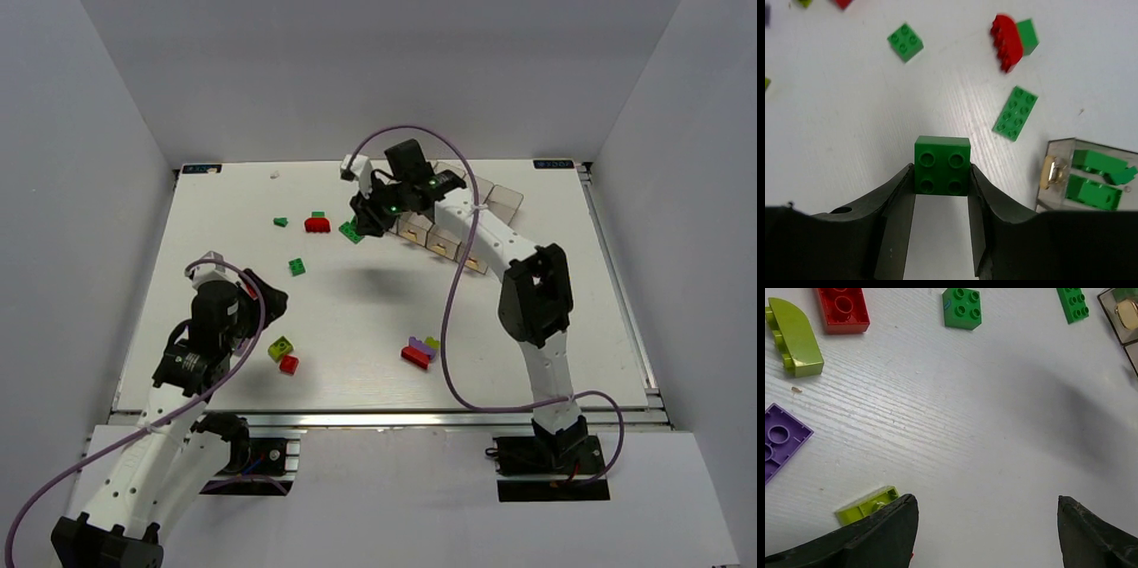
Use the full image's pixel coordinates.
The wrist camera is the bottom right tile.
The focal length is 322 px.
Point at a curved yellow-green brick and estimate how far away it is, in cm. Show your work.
Location: (793, 337)
Opposite edges: (775, 343), (812, 329)
Size in the image = √((812 − 775)² + (343 − 329)²) = 40 px
Physical size ≈ 2.7 cm
Depth = focal length × physical size / size in the image = 322 × 2.7 / 40 = 21.7 cm
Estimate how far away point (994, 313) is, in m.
0.344
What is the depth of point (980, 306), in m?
0.335
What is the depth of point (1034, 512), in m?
0.373
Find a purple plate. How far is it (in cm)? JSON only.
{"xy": [767, 451], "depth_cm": 22.2}
